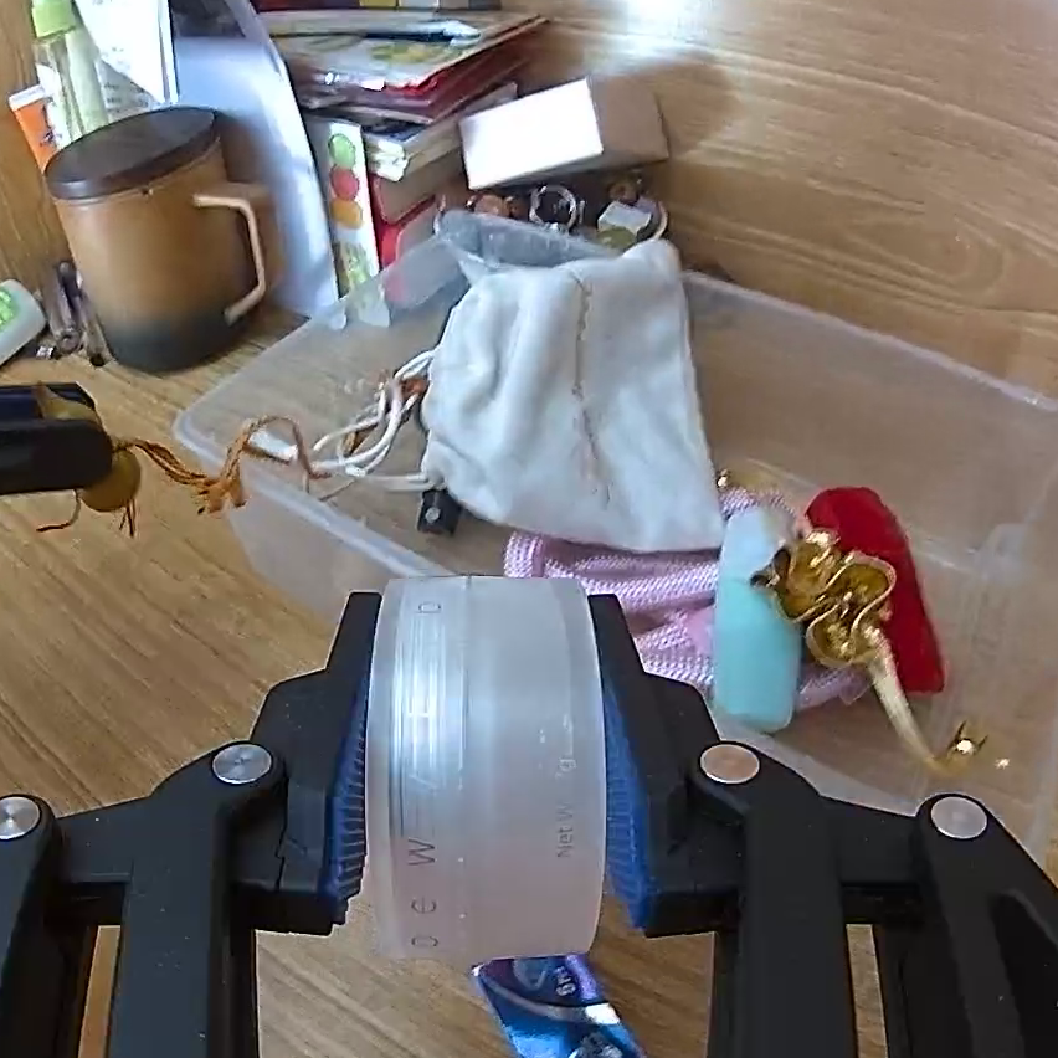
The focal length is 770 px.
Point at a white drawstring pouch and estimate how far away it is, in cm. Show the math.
Position in the image: (560, 415)
Opposite edges: (535, 267), (582, 542)
Apparent size = √((582 − 535)² + (542 − 267)²) = 279 px
Real size ≈ 8.8 cm
Distance from the camera = focal length × real size ÷ apparent size = 770 × 8.8 ÷ 279 = 24.3 cm
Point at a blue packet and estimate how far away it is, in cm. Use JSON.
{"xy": [560, 1026], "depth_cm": 14.8}
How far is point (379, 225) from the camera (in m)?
0.352
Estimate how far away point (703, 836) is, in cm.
7.1
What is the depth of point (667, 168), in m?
0.366
